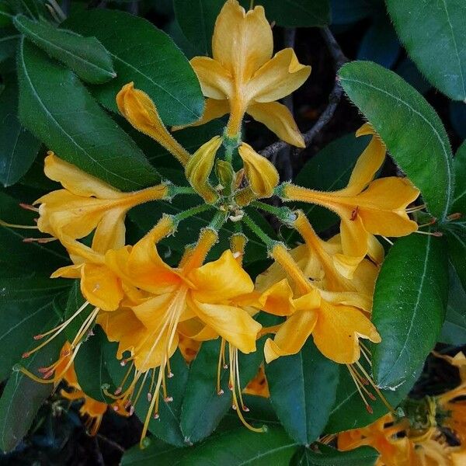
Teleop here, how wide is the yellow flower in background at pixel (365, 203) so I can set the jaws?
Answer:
0.042 m
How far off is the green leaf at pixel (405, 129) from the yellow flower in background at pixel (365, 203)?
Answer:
0.030 m
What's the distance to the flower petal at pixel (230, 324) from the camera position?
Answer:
0.300 m
